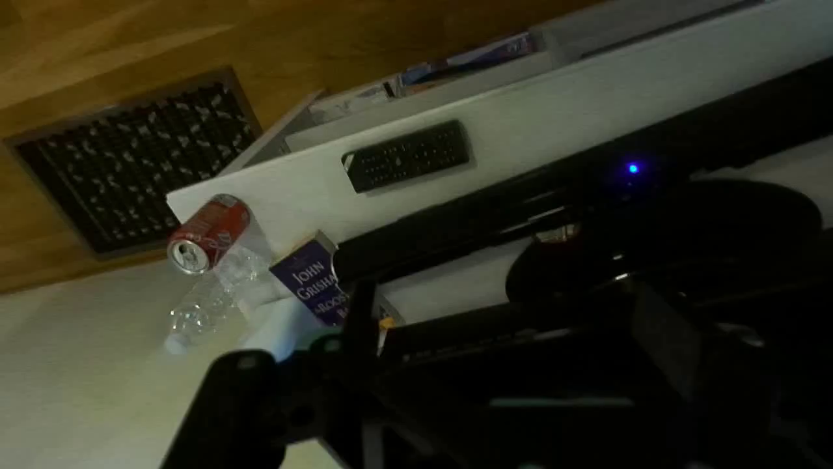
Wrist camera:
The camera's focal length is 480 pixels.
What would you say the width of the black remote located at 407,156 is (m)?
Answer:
0.059 m wide.
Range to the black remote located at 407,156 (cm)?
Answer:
Looks like 61.1 cm.
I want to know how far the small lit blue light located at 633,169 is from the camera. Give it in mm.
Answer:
Approximately 529 mm.
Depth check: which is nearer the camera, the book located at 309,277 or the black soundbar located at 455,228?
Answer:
It looks like the black soundbar is nearer.
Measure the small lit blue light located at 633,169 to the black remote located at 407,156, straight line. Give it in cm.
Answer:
It's about 26.7 cm.
